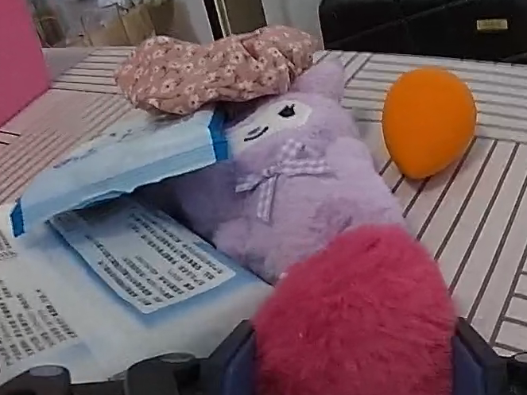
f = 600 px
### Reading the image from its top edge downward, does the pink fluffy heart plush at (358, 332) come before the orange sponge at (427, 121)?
no

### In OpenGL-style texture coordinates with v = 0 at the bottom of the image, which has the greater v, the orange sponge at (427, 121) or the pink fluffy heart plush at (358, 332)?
the orange sponge

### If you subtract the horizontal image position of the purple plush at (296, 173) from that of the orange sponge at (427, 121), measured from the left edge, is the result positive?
yes

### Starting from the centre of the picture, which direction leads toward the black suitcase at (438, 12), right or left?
right

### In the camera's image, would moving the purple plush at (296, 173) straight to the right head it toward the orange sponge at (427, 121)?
yes

